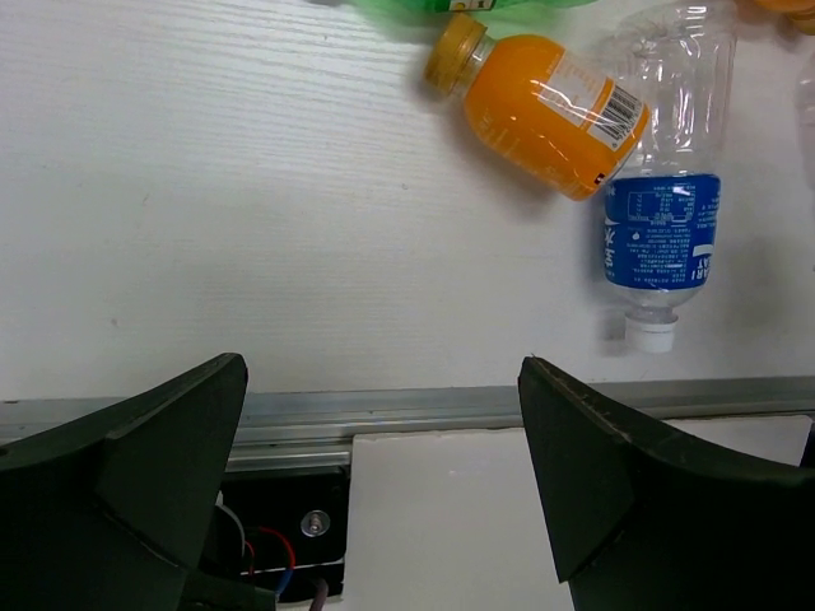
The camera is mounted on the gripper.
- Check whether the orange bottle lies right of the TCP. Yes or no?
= yes
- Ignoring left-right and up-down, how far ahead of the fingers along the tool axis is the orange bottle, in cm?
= 15.5
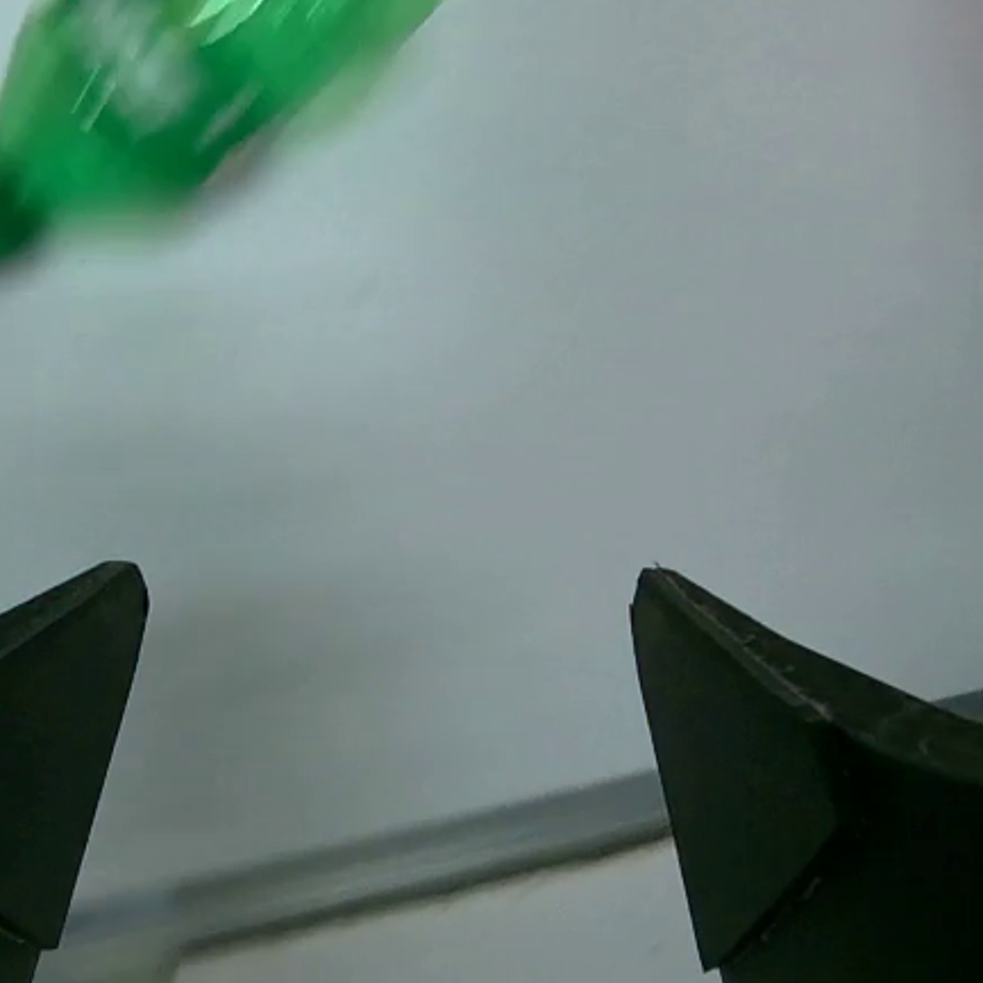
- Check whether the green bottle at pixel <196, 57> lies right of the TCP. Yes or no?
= no
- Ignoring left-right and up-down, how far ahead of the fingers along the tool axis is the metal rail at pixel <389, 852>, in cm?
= 2.6
